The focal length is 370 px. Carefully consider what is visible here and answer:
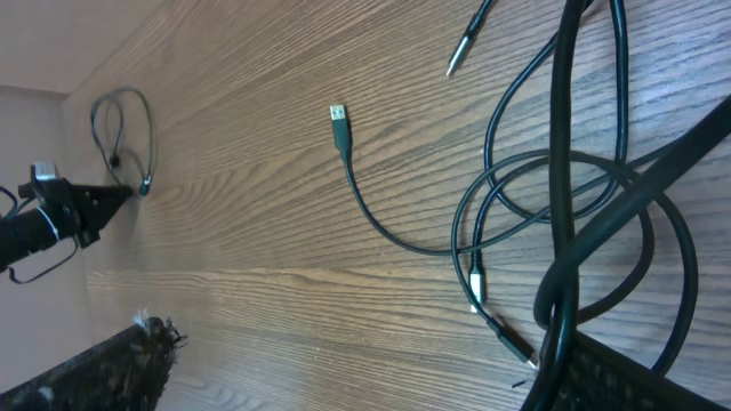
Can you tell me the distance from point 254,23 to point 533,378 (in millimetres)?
423

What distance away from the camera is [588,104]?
0.223 m

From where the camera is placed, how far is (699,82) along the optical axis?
0.193 m

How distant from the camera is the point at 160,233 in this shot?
575 millimetres

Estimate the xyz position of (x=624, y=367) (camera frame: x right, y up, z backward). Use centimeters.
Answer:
(4.9, -3.1, -6.9)

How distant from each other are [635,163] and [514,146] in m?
0.069

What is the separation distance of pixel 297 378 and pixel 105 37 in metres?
0.594

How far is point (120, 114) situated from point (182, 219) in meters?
0.256

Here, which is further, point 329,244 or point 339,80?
point 329,244

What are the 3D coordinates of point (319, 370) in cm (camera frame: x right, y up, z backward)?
(-4.5, -17.4, -38.5)

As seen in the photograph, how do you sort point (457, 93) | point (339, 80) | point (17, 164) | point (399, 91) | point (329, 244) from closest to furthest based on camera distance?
point (457, 93)
point (399, 91)
point (339, 80)
point (329, 244)
point (17, 164)

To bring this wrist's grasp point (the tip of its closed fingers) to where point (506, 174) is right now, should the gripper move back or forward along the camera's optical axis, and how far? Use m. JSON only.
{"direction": "forward", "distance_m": 0.160}

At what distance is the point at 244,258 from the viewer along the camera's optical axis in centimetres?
44.7

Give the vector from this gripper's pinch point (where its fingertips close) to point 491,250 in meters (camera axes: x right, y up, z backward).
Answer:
(0.093, 0.001, -0.172)

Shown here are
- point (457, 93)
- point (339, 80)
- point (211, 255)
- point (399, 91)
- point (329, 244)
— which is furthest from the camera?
point (211, 255)

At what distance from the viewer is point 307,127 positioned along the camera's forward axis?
366mm

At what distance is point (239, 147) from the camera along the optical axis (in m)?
0.435

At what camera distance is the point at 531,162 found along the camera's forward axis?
245 millimetres

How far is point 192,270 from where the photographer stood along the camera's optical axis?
0.526 m

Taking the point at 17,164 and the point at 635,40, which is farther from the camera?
the point at 17,164

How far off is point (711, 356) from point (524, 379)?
4.09 inches

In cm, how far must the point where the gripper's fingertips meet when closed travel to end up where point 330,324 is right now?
28.9

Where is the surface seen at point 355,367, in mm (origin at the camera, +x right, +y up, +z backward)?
(-6, -156, -354)

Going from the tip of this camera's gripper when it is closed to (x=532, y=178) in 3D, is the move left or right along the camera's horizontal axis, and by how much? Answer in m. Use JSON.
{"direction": "right", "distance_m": 0.114}

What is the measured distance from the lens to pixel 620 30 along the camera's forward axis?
0.208 meters

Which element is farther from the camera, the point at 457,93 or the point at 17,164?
the point at 17,164

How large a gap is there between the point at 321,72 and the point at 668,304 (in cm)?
31.3
